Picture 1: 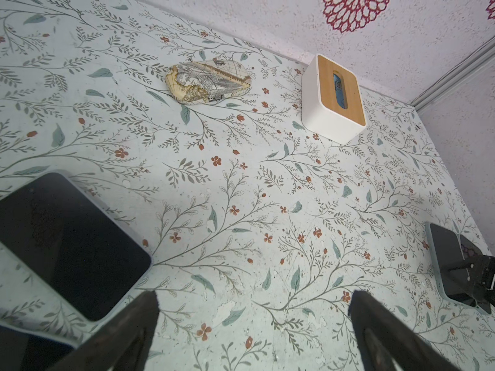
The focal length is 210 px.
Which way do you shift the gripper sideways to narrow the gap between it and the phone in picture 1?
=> left
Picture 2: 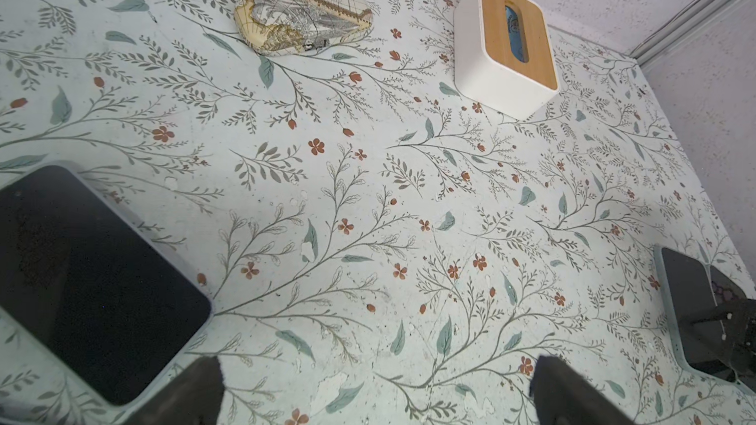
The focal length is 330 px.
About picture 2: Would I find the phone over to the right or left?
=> left
